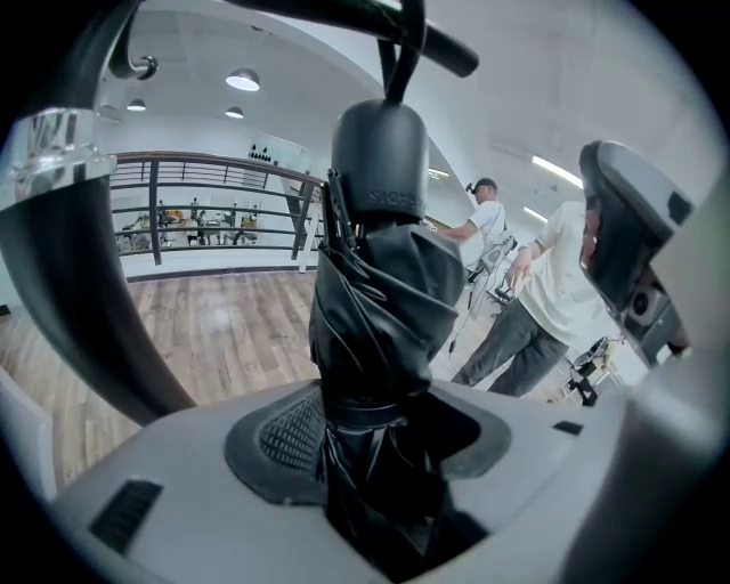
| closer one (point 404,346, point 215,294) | Point 404,346. |
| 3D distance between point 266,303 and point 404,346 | 1480 mm. |
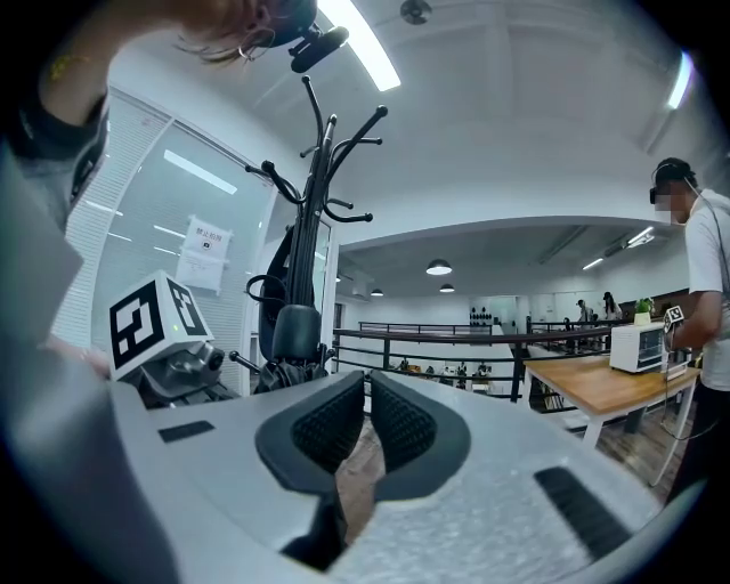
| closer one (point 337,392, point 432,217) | Point 337,392. |
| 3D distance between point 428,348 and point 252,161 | 5715 mm. |
